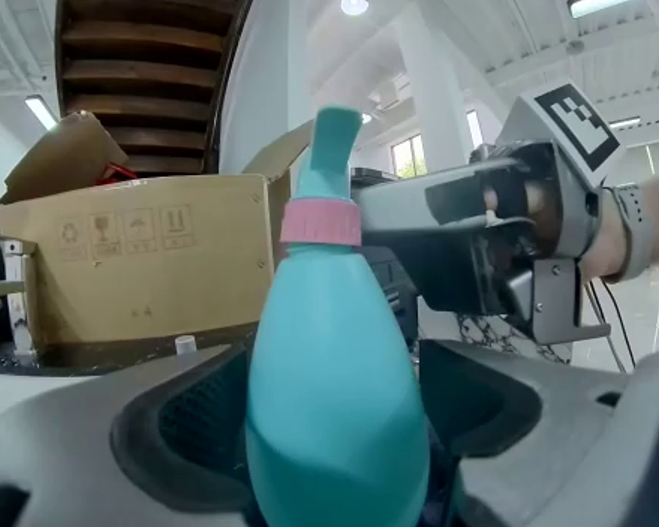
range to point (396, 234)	11.1 cm
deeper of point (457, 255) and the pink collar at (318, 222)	point (457, 255)
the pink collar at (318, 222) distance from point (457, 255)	10.5 cm
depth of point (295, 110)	69.5 cm
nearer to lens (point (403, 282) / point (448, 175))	point (448, 175)
